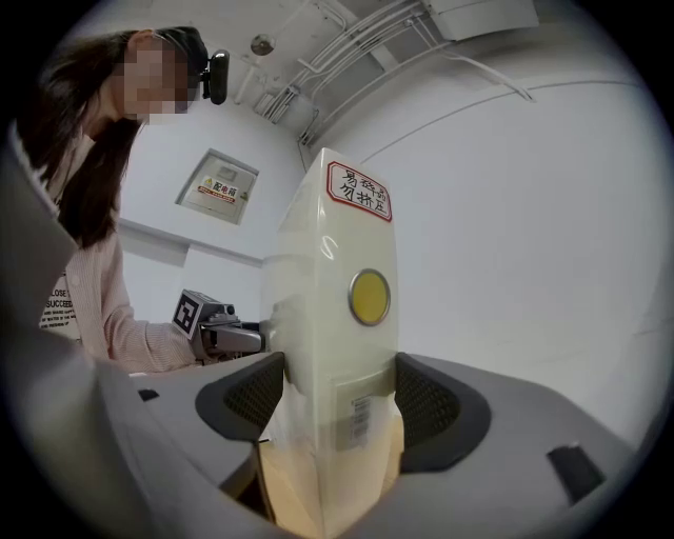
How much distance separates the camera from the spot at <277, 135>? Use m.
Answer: 1.315
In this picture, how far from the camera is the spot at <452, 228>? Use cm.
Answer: 51.2
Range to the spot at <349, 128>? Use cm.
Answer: 117.7
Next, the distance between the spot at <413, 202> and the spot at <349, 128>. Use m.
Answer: 1.159
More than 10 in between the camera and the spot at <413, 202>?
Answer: Yes.
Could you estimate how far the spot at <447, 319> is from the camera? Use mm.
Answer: 466
